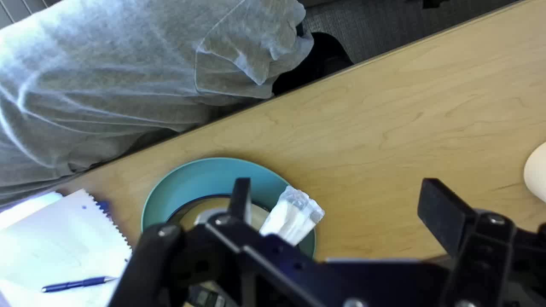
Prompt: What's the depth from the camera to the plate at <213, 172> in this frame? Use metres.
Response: 0.451 m

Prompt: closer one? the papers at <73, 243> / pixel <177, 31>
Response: pixel <177, 31>

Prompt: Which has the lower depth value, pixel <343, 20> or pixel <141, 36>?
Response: pixel <141, 36>

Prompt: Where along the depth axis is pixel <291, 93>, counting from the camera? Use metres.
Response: 0.410 m

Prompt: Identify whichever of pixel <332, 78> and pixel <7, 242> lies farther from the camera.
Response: pixel <7, 242>

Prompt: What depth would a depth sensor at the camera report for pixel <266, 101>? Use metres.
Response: 0.422 m

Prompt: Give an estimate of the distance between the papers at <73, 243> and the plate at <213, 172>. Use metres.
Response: 0.284 m

